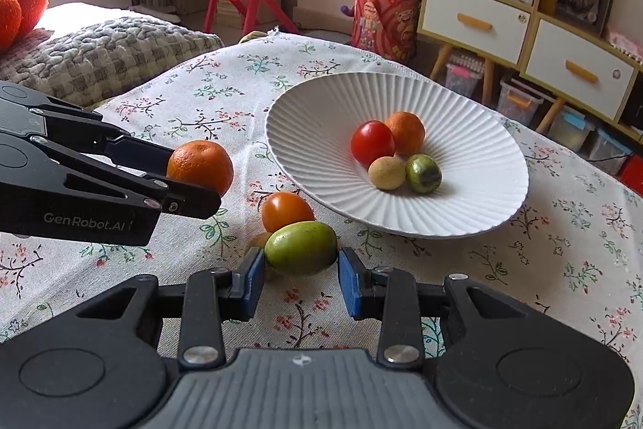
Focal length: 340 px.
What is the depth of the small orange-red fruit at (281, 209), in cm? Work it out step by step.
Real size ≈ 2.9 cm
Edges: (261, 216), (306, 202)
Size in the image = sqrt((306 - 261)^2 + (216 - 202)^2) = 47 px
Depth = focal length * real size / size in the image = 340 * 2.9 / 47 = 21.0 cm
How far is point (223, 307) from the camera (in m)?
0.091
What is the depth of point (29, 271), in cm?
17.1
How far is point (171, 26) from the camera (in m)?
0.456
